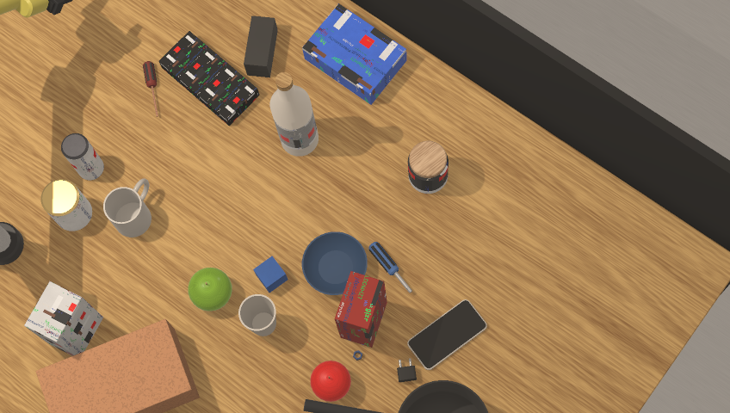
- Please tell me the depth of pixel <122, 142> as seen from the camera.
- Close to 2.69 m.
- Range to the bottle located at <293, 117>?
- 2.48 m.
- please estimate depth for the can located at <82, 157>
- Somewhere near 2.55 m.
